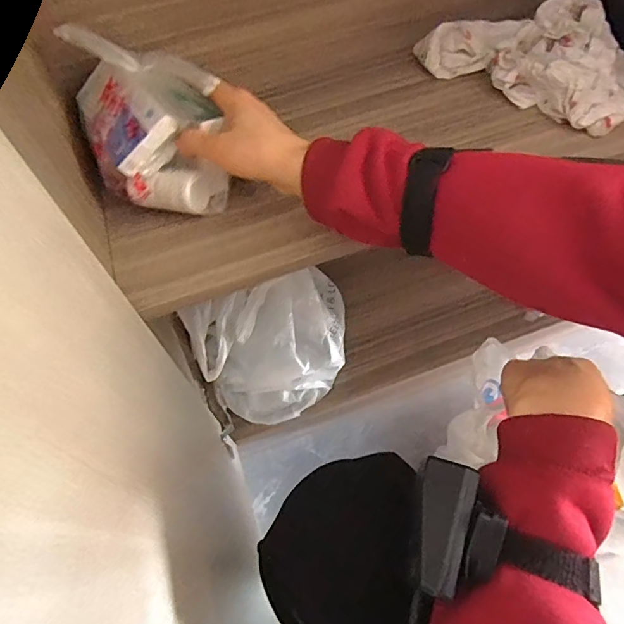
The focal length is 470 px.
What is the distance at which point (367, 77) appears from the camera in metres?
0.549

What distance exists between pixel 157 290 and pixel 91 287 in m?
0.106

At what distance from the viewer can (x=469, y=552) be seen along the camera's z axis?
0.252 metres

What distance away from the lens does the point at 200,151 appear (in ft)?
1.314

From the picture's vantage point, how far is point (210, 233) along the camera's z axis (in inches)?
17.23

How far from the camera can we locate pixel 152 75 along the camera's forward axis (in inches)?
16.34

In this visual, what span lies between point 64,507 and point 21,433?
0.037m

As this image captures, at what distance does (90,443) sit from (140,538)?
0.061m

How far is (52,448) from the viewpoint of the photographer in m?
0.194

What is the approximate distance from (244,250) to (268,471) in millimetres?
489

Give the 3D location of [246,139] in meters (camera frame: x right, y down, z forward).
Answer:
(-0.052, -0.137, 0.376)

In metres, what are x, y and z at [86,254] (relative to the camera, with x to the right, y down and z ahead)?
(-0.149, -0.038, 0.314)

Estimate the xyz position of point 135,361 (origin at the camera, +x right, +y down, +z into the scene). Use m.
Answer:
(-0.131, 0.037, 0.353)

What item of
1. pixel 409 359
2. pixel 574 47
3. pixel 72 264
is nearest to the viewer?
pixel 72 264

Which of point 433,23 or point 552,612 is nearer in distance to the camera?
point 552,612

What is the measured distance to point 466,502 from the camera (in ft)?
0.865

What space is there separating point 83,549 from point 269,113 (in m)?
0.337

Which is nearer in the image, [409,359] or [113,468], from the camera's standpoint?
[113,468]

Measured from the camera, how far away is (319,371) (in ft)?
2.355

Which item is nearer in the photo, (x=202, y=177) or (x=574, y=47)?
(x=202, y=177)

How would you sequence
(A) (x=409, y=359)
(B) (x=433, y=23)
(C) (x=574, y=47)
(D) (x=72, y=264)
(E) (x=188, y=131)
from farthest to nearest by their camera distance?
1. (A) (x=409, y=359)
2. (B) (x=433, y=23)
3. (C) (x=574, y=47)
4. (E) (x=188, y=131)
5. (D) (x=72, y=264)

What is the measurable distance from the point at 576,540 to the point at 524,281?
15.2 cm

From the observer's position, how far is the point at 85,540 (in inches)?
7.68
